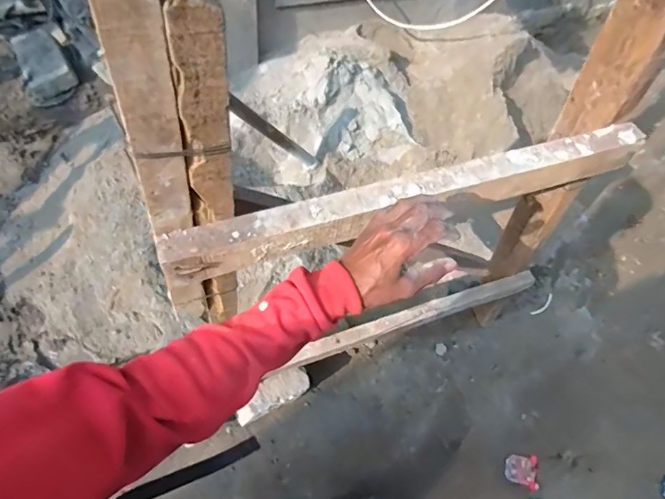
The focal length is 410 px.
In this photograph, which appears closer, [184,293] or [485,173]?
[485,173]

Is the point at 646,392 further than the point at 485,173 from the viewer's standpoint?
Yes

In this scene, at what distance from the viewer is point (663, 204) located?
1.73 metres

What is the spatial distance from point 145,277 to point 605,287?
63.20 inches

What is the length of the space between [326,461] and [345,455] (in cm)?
6.5

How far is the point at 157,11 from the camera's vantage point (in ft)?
0.99

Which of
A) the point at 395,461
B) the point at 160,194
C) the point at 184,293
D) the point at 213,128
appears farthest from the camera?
the point at 395,461

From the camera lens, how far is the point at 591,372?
148.5cm

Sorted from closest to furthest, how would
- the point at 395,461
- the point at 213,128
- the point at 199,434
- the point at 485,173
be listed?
the point at 199,434 < the point at 213,128 < the point at 485,173 < the point at 395,461

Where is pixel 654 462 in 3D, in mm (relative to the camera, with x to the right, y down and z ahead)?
(1034, 684, 1331)

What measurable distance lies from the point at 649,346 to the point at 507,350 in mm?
517

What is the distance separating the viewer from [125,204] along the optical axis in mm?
1209

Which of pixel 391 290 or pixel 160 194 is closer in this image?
pixel 391 290

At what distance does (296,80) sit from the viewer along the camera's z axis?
149.3 cm

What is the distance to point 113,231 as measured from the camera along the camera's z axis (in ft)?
3.99

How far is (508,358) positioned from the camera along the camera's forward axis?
141.5 centimetres

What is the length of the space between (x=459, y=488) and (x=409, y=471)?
0.487 ft

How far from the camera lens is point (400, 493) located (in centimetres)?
122.7

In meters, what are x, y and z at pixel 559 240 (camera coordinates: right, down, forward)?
(0.889, -0.036, 1.612)

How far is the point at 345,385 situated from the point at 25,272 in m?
1.08

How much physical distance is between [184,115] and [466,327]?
1.30 metres

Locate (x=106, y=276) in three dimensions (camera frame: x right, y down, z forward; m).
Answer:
(-0.687, 0.082, 1.231)

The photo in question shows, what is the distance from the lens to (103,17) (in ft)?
0.95
